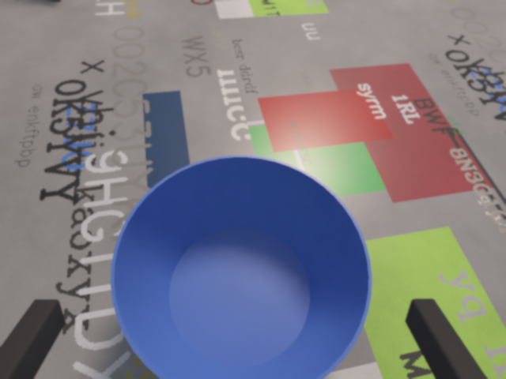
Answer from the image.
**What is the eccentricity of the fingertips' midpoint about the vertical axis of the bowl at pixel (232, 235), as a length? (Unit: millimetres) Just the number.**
23

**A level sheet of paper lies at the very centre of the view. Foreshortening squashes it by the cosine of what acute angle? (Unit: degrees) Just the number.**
33

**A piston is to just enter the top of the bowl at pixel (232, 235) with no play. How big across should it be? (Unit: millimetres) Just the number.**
90

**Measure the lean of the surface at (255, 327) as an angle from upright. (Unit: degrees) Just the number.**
90

